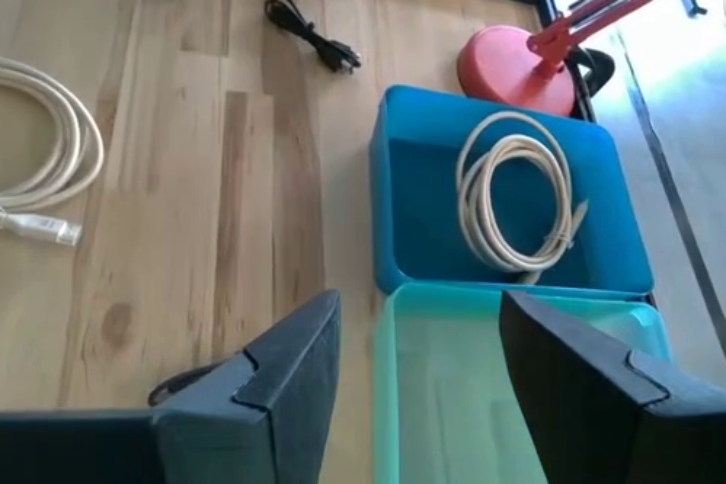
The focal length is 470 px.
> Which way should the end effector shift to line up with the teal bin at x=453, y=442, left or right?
right
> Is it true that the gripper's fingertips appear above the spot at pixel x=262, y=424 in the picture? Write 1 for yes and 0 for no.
1
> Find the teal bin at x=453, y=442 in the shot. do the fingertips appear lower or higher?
higher
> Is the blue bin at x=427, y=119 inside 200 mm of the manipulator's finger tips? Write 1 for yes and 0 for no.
0
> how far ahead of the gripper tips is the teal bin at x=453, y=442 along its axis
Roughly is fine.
196 mm
